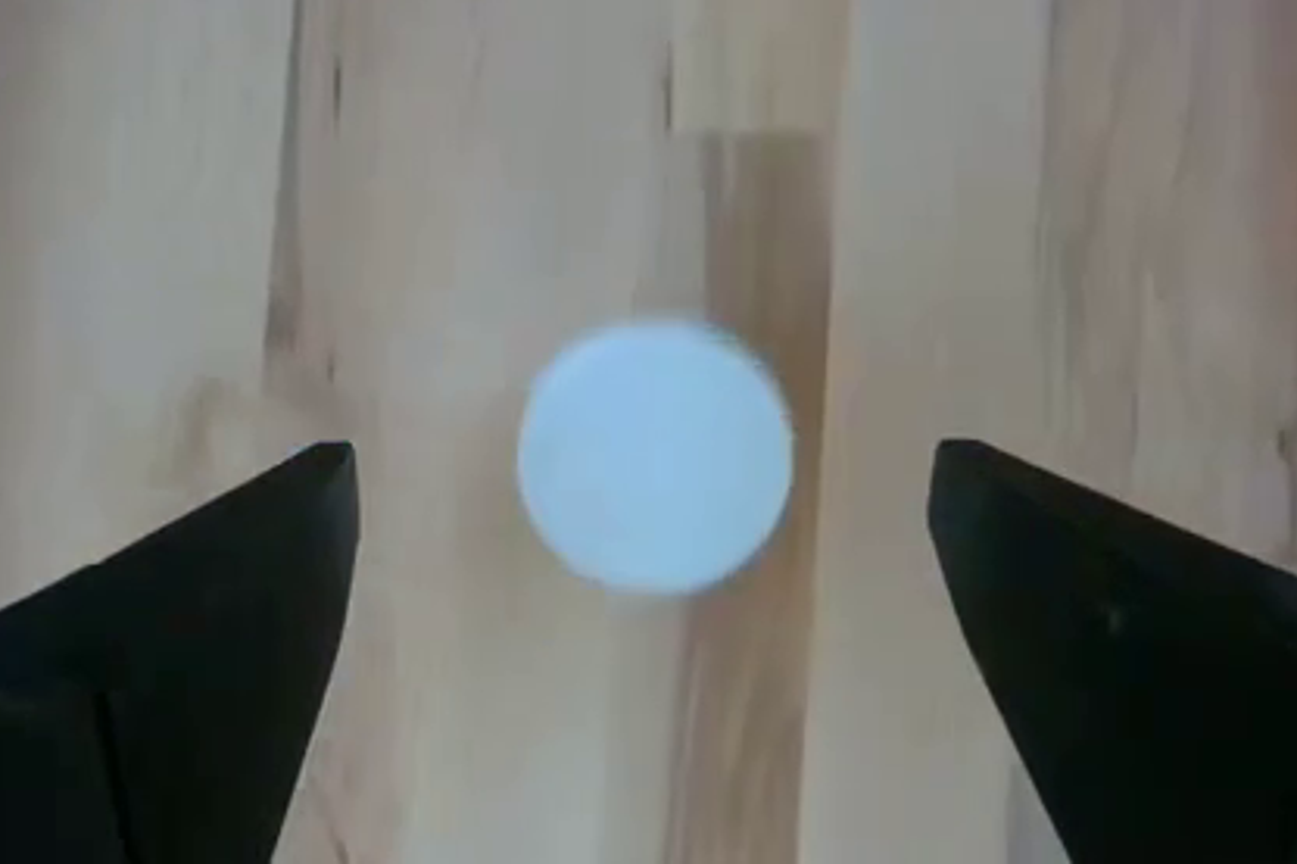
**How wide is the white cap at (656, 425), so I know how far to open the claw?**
44 millimeters

